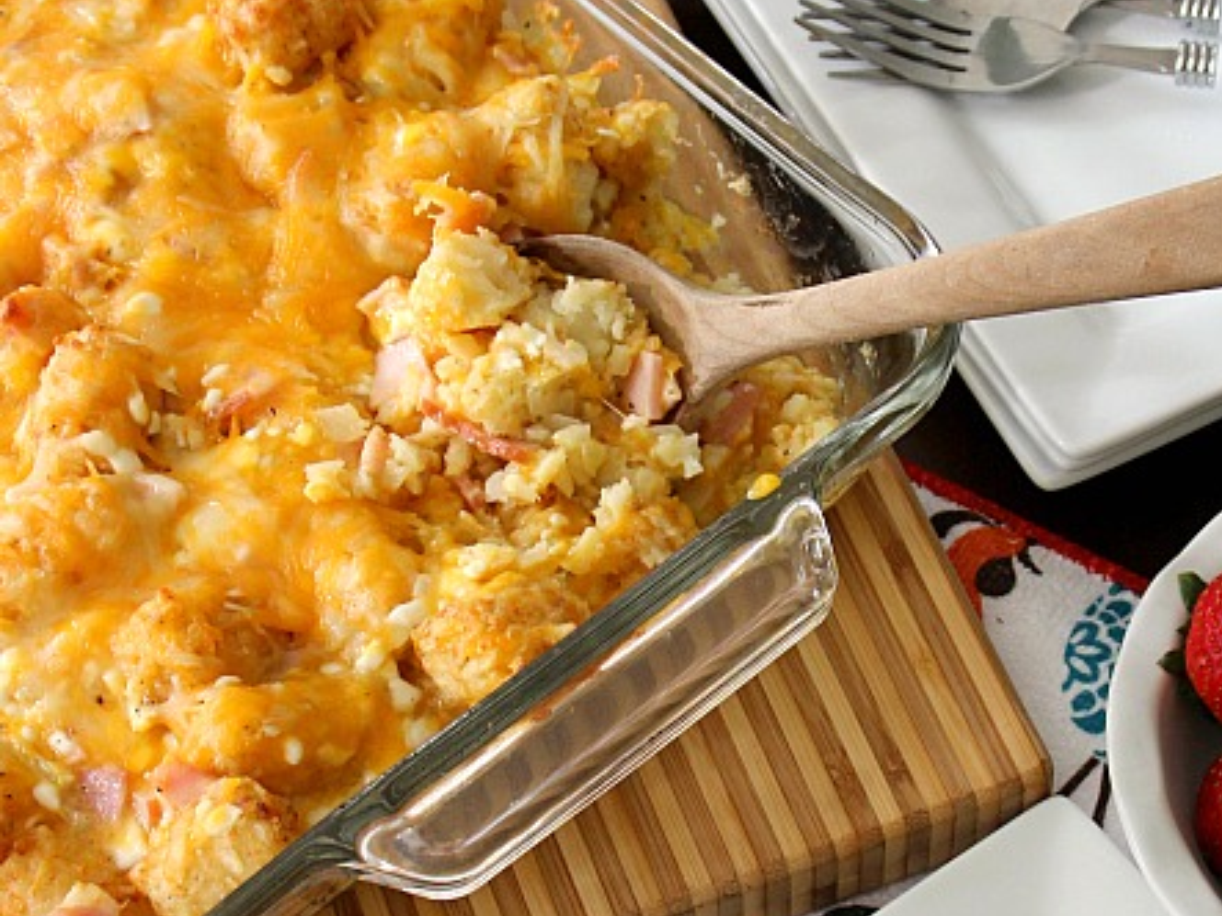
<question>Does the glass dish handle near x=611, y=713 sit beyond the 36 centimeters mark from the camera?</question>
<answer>Yes</answer>
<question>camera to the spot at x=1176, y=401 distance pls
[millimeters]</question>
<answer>774 millimeters</answer>
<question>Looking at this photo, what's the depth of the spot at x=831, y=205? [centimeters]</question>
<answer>75.9 centimeters</answer>
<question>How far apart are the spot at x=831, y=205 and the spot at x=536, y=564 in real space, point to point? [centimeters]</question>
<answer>11.0 centimeters</answer>
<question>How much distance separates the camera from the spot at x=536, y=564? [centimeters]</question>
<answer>70.4 centimeters</answer>
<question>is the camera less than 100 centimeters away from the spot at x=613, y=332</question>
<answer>Yes</answer>
